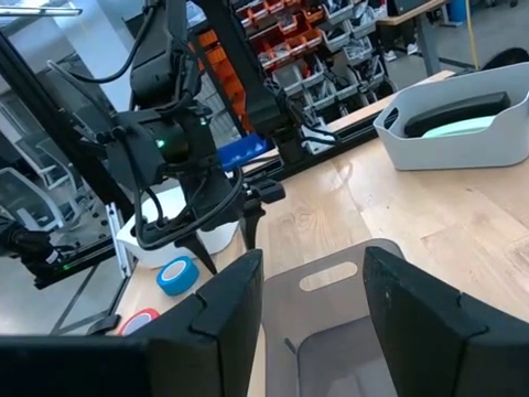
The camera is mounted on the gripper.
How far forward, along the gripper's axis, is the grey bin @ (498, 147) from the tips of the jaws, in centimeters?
about 33.6 cm
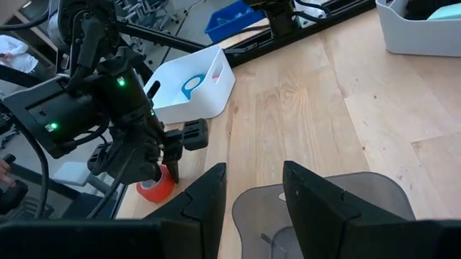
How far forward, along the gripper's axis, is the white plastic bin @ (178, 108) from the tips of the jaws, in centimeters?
about 36.3 cm
